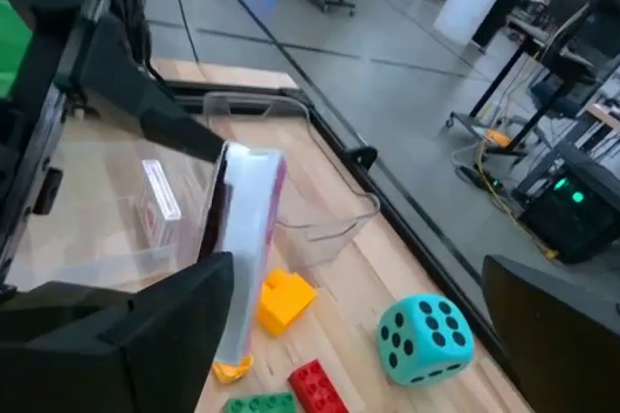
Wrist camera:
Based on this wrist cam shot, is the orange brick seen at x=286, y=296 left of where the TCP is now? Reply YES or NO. YES
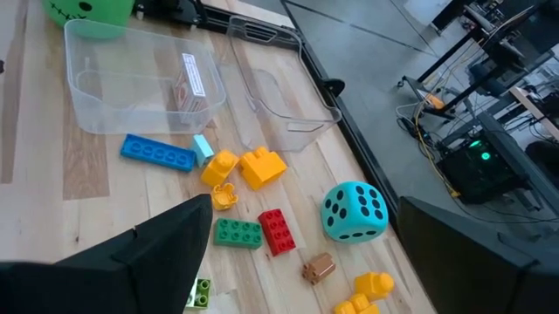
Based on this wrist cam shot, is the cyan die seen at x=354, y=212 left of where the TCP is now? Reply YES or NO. NO
